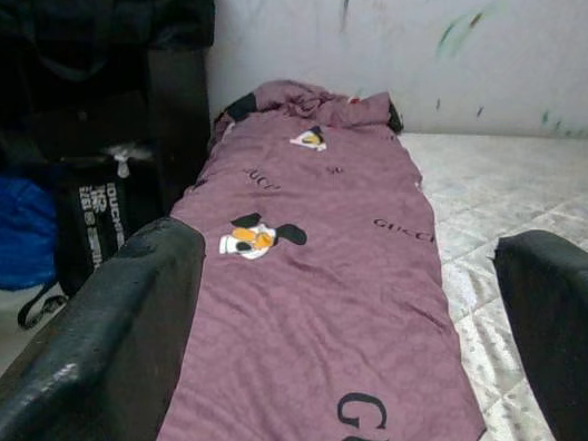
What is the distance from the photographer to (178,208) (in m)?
0.826

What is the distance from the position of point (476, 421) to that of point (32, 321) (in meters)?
1.157

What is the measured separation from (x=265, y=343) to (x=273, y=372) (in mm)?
44

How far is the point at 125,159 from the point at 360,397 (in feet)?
3.014

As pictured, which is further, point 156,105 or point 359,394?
point 156,105

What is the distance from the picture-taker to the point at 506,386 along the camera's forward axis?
0.449 metres

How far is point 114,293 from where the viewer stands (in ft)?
0.222

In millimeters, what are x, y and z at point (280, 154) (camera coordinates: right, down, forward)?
(-30, -146, 1006)

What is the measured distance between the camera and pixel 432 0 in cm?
122.6

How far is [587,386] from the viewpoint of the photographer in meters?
0.069

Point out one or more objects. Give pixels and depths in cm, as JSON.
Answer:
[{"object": "scuffed white wall", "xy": [461, 40], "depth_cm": 125.5}]

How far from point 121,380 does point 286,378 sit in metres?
0.396

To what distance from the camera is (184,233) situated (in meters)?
0.090

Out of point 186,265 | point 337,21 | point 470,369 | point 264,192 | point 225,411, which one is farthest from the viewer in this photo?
point 337,21

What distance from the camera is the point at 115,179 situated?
3.831ft

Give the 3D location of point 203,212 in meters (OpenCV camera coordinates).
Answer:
(-0.156, -0.014, 0.793)

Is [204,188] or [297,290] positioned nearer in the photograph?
[297,290]

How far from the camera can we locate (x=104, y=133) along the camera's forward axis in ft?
3.591
